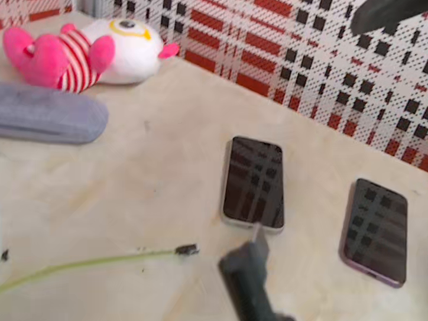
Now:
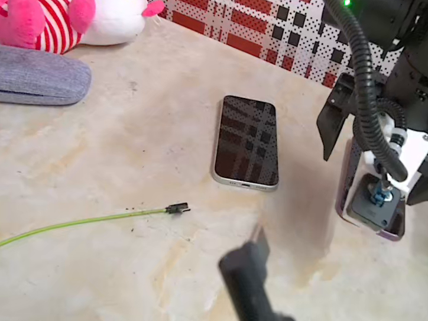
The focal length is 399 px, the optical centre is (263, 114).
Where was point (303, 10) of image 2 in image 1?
[311, 54]
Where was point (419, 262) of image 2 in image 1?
[419, 310]
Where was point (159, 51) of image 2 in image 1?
[172, 90]
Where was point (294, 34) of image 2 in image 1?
[301, 76]
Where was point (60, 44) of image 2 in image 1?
[79, 84]
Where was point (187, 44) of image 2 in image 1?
[199, 83]
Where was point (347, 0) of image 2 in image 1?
moved
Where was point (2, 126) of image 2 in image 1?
[23, 163]
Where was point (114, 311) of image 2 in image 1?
out of view
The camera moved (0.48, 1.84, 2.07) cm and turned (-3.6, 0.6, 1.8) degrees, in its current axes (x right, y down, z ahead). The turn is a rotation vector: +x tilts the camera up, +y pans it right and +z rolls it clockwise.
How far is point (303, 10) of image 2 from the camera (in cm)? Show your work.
Same point in image 1: (311, 54)
Lens distortion: small, but non-square pixels can throw off triangulation
Estimated depth ≈ 66.5 cm
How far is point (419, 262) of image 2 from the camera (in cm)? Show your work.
Same point in image 1: (419, 310)
Lens distortion: small, but non-square pixels can throw off triangulation
Estimated depth ≈ 39.2 cm
